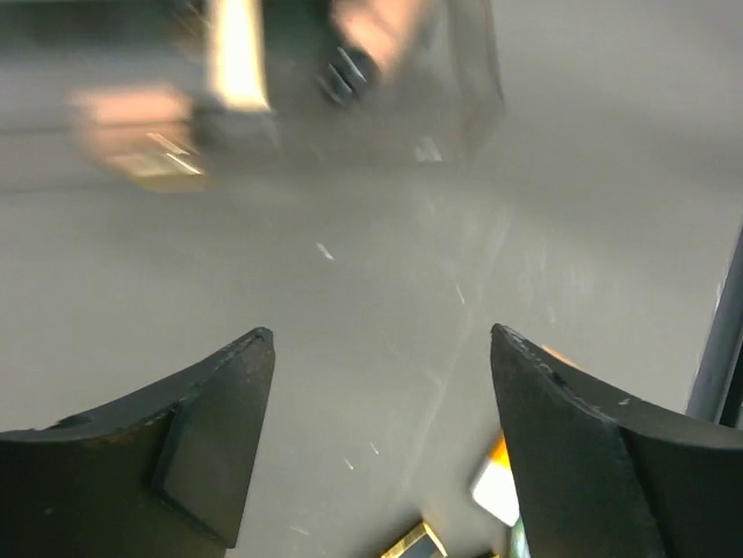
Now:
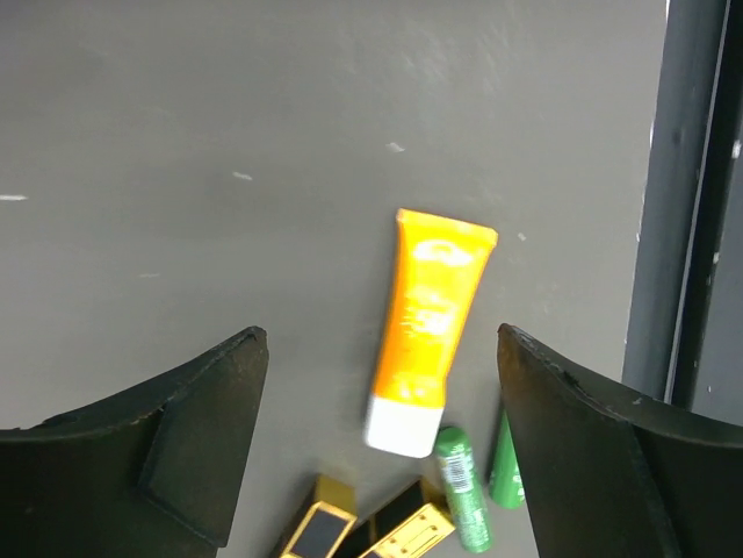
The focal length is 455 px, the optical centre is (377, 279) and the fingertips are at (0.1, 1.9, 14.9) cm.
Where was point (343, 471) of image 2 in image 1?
[438, 519]
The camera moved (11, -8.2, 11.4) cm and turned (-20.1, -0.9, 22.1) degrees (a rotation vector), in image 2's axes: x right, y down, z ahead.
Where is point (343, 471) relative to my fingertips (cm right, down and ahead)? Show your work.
Same point in image 1: (438, 519)
Lens distortion: small
With the camera's turn undone = (438, 519) rotated by (20.1, 0.9, -22.1) degrees = (488, 308)
Parallax in y = 308 - 471 = -163 px
Pixels from centre = 308 - 279 = 29 px
Depth = (focal length · move down - pixels from centre · move ahead) / parallax = (455 · (-8.2) - 29 · 11.4) / (-163) = (-3731 - 330.6) / (-163) = -4061.6 / (-163) = 24.9 cm
Right of the camera = (x - centre x) · depth / focal length = (343 - 377) · 24.9 / 455 = -1.9 cm
Down from the camera = (y - centre y) · depth / focal length = (471 - 279) · 24.9 / 455 = 10.5 cm
From the fingertips = (right, down, depth) - fingertips = (-1.9, 10.5, 24.9) - (0.1, 1.9, 14.9) = (-2.0, 8.6, 10.0) cm
Between the fingers? no
